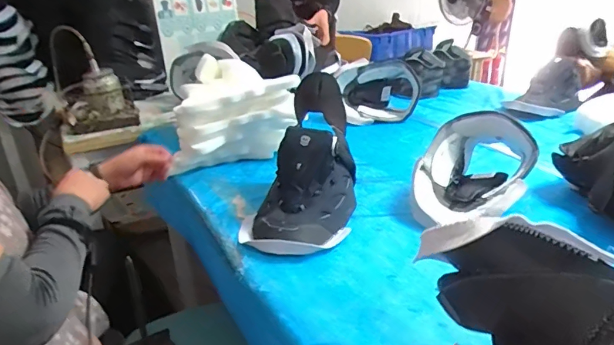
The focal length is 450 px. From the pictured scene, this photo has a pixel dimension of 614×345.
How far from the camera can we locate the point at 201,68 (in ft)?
3.908

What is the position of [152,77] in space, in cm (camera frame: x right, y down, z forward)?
(-61.3, -37.5, 179.3)

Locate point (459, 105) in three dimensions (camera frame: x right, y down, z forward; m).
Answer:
(0.492, -0.216, 1.456)

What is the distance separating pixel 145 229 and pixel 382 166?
57.66 inches

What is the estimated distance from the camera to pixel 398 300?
2.036 feet

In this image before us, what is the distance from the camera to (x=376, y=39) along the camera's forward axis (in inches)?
109.71

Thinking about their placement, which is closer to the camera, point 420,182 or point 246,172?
point 420,182

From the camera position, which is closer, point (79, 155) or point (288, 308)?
point (288, 308)

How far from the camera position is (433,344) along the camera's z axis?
0.556 meters

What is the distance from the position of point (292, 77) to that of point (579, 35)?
35.75 inches

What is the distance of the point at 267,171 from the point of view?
1.065 meters

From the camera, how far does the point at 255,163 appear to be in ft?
3.619

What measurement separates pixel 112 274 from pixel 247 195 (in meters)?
0.390

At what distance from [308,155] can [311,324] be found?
0.992 feet

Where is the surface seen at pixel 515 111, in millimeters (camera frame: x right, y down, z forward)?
(606, -176, 1315)

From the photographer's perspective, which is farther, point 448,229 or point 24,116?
point 24,116

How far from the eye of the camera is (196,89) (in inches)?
46.88

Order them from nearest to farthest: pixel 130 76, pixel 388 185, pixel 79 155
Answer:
pixel 388 185, pixel 79 155, pixel 130 76

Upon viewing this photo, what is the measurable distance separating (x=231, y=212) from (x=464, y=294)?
1.809 feet

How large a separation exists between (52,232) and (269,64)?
37.63 inches

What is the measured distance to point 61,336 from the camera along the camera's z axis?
776mm

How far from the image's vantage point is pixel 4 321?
567 mm

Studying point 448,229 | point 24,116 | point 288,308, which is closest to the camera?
point 448,229
